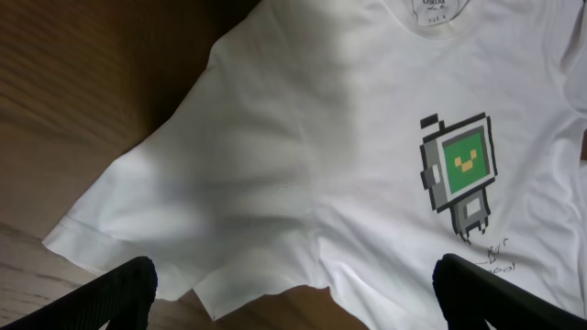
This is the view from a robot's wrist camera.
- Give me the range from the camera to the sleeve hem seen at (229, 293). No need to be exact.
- 23 cm
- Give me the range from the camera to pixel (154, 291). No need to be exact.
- 10 cm
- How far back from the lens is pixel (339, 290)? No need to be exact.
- 27 cm
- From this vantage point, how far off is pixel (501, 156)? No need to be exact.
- 35 cm
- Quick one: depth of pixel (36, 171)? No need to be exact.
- 18 cm
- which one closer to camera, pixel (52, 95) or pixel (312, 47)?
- Pixel (52, 95)
